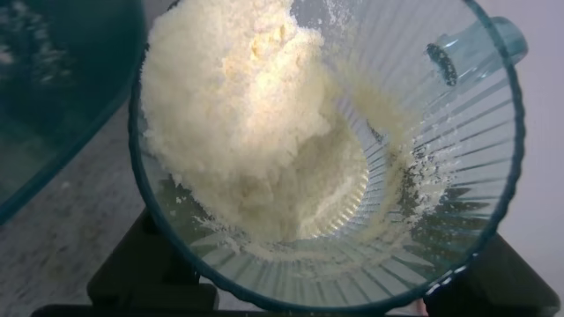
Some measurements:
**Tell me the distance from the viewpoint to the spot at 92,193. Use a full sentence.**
The camera sees the spot at 92,193 at a depth of 200 mm.

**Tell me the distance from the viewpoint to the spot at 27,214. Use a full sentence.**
The camera sees the spot at 27,214 at a depth of 171 mm.

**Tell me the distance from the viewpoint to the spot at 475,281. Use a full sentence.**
The camera sees the spot at 475,281 at a depth of 71 mm.

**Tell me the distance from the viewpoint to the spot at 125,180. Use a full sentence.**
The camera sees the spot at 125,180 at a depth of 220 mm.

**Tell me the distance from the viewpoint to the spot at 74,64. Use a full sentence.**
The camera sees the spot at 74,64 at a depth of 167 mm.

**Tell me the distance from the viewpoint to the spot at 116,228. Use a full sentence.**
The camera sees the spot at 116,228 at a depth of 213 mm.

